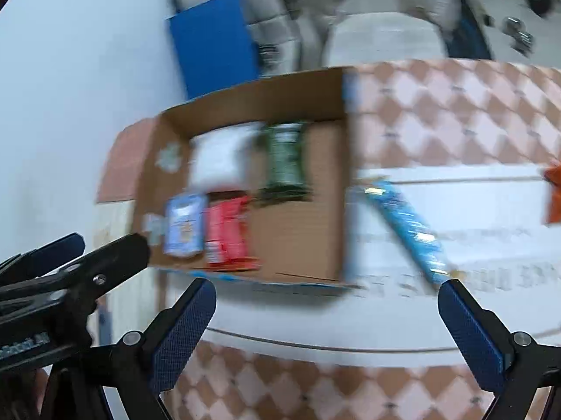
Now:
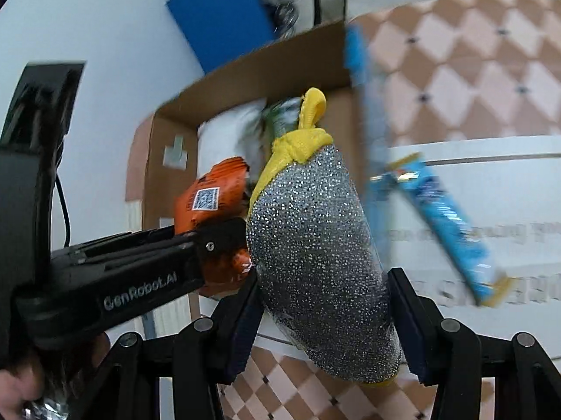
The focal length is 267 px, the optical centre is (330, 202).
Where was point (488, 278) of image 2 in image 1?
[444, 272]
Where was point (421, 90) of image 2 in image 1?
[389, 128]
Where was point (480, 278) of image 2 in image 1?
[438, 273]
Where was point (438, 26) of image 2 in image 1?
[408, 81]
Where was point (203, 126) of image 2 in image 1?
[199, 138]
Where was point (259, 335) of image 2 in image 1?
[230, 334]
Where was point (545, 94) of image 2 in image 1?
[487, 136]
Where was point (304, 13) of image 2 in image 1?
[289, 56]
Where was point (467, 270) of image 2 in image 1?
[426, 266]
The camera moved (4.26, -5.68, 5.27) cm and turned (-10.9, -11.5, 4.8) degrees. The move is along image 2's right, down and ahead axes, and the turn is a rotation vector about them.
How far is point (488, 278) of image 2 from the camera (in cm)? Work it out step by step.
In image 1: (444, 272)
Lens distortion: too large to triangulate
Depth by eye ≈ 20.4 cm
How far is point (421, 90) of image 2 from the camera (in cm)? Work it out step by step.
In image 1: (389, 128)
Lens distortion: too large to triangulate
Depth by eye ≈ 26.2 cm
